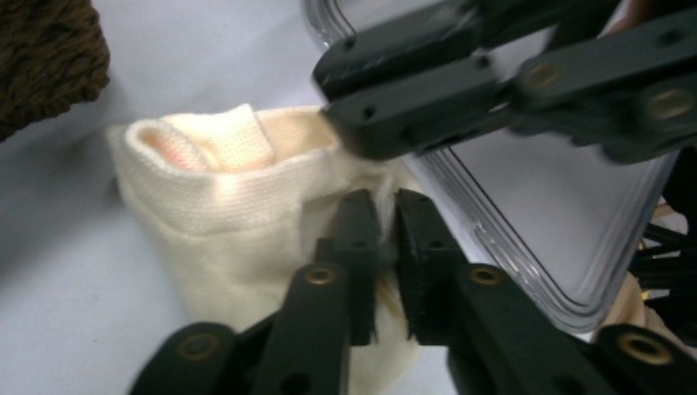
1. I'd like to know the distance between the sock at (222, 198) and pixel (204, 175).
I get 0.2in.
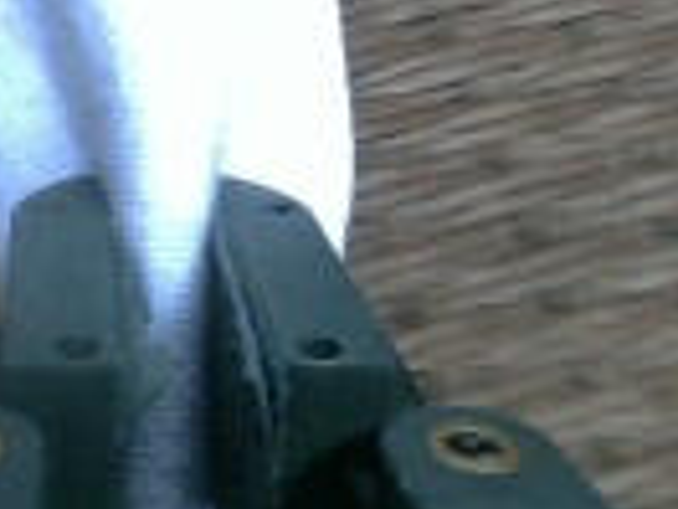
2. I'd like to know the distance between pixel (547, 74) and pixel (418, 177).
I get 1.2in.
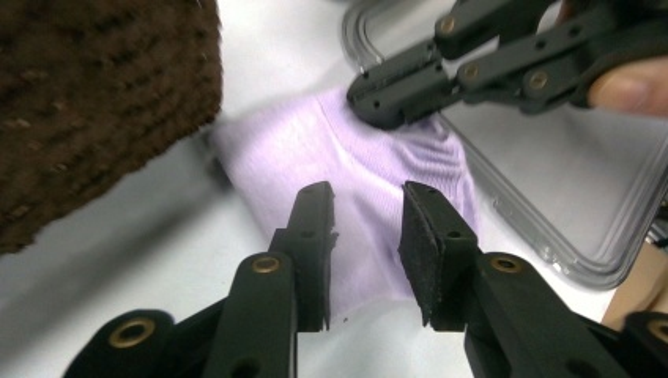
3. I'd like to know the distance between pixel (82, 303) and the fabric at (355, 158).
I get 4.1in.
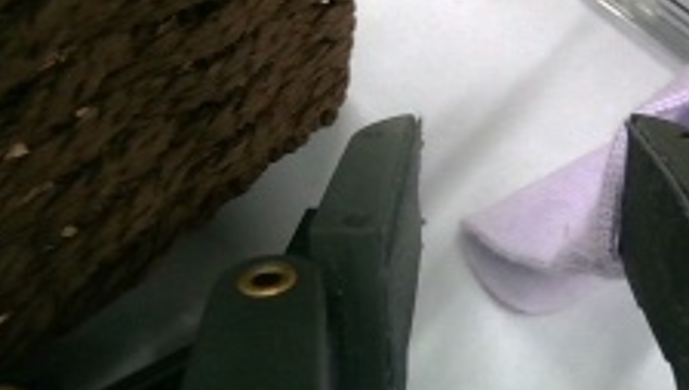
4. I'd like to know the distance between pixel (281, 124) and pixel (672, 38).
I get 4.2in.
